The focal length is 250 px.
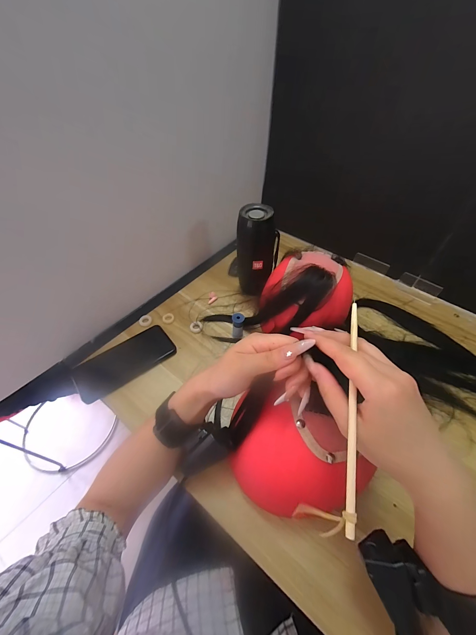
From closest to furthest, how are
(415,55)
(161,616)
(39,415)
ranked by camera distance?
(161,616) < (415,55) < (39,415)

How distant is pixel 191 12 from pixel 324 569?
2.542ft

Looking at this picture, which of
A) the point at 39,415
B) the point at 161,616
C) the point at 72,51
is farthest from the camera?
the point at 39,415

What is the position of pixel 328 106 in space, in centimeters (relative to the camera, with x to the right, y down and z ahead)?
(19.1, -44.5, 52.5)

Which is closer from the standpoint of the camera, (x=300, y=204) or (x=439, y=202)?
(x=439, y=202)

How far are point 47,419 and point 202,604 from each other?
1123 millimetres

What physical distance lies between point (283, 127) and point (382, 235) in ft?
1.075

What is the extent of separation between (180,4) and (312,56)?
262mm

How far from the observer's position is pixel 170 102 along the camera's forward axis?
1.384ft

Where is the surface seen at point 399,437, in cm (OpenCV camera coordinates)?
(11.6, 8.6, 18.0)

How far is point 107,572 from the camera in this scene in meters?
0.219

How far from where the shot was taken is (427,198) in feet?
1.665

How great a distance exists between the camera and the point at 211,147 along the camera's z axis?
505mm

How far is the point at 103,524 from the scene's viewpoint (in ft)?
0.869

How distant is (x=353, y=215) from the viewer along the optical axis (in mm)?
597

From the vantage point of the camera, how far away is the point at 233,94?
0.482 meters

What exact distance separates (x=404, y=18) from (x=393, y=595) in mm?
793

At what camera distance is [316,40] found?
0.473 meters

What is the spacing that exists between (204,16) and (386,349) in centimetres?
62.1

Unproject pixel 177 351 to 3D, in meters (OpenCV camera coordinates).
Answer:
(-0.110, 0.061, 0.451)

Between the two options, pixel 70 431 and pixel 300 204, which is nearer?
pixel 300 204

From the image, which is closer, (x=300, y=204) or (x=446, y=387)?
(x=446, y=387)

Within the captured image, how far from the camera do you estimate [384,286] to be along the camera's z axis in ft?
1.892
